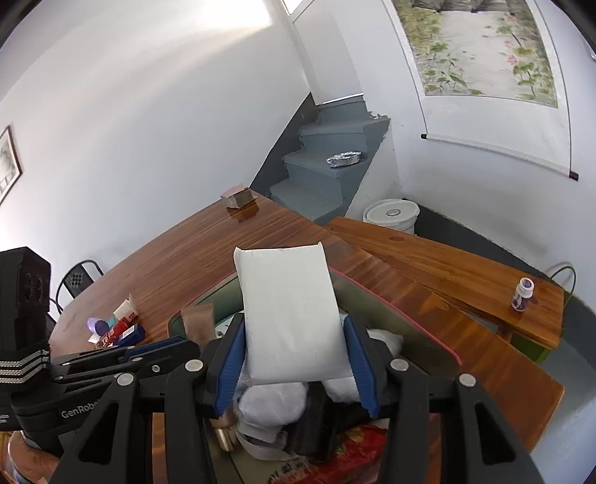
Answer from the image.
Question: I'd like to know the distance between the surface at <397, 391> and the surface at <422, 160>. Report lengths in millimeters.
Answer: About 1314 mm

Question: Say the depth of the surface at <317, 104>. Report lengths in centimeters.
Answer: About 190.1 cm

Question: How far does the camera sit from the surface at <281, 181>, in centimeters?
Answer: About 208.2 cm

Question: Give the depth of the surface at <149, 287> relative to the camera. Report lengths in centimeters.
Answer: About 47.0 cm

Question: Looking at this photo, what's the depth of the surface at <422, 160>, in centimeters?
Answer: About 111.4 cm

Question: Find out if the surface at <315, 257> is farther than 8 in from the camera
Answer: Nope

